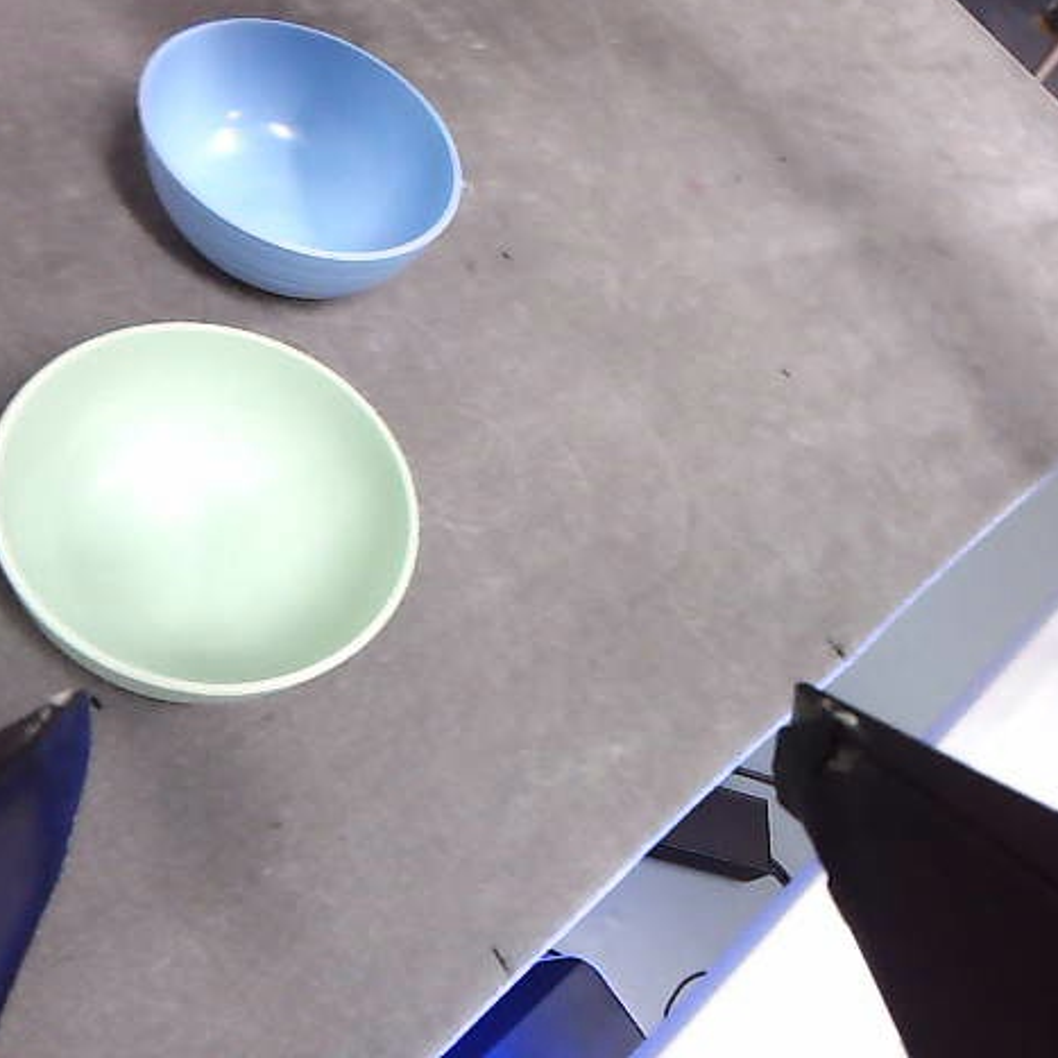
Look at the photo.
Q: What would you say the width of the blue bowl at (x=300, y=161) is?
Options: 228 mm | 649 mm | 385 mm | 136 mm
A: 136 mm
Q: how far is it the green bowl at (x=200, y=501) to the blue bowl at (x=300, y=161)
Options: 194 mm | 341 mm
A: 194 mm
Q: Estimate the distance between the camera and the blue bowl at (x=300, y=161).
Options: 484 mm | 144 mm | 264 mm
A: 484 mm
